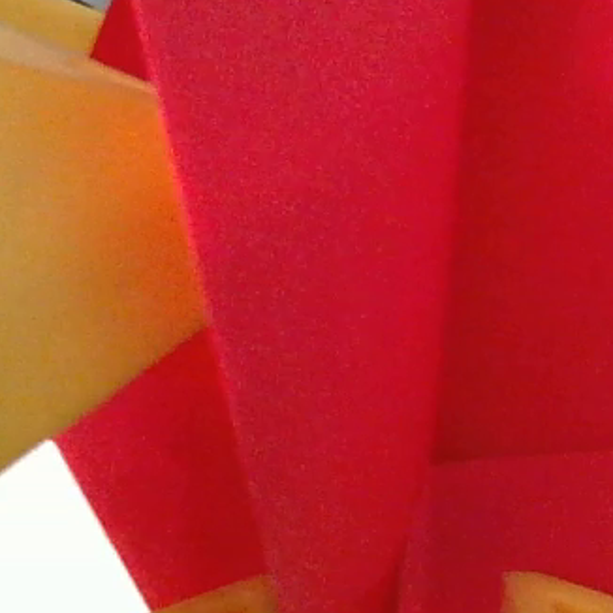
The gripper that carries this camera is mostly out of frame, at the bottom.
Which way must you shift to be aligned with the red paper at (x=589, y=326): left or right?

right

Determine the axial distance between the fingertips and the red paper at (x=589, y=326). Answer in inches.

0.6

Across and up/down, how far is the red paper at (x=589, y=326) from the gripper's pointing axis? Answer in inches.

0.9 to the right and 1.3 up

